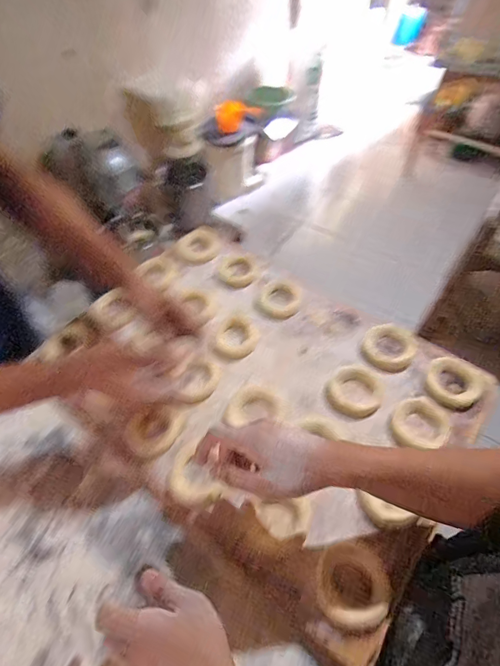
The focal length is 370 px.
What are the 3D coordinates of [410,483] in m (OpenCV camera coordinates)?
(0.149, 0.140, 0.343)

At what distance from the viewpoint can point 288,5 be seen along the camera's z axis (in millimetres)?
2057

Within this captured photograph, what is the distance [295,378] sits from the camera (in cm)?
56.9

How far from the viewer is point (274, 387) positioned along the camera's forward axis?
0.556 meters

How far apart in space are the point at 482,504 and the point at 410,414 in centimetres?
17.9

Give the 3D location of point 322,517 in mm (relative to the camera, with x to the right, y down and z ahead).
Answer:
(88, 225, 445)

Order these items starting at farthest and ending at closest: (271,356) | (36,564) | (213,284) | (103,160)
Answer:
(103,160)
(213,284)
(271,356)
(36,564)

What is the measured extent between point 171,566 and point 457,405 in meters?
0.440

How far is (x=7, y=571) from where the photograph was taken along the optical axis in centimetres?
43.0

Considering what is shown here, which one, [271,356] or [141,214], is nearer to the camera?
[271,356]

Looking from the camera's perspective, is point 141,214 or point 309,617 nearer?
point 309,617

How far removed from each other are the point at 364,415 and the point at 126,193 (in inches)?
59.97

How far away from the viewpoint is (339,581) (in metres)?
0.400

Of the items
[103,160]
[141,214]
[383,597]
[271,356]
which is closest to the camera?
[383,597]

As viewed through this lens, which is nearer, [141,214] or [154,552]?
[154,552]

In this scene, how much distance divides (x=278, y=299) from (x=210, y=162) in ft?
5.603

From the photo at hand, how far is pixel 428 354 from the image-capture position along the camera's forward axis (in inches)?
22.80

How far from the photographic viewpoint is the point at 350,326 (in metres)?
0.614

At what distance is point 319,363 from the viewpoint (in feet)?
1.911

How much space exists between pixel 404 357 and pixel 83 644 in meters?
0.552

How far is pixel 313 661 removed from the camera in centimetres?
37.9

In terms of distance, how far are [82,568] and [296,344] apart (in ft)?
1.381

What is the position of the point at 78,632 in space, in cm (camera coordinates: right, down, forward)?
(-19.0, 33.3, 39.6)
